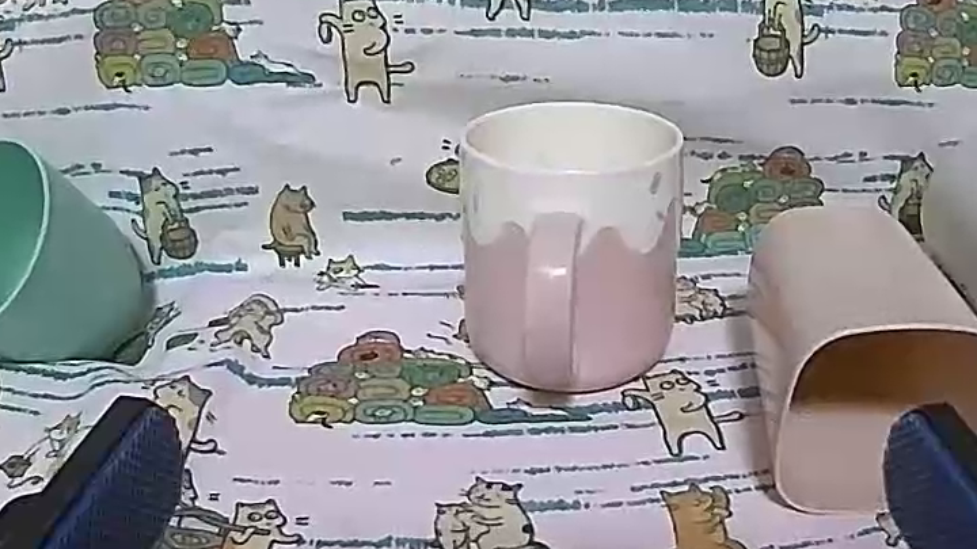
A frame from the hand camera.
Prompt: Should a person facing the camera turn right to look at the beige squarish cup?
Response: no

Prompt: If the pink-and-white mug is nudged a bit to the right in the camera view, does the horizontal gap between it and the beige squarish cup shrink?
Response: yes

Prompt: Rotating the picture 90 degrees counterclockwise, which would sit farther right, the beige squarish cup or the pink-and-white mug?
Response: the beige squarish cup

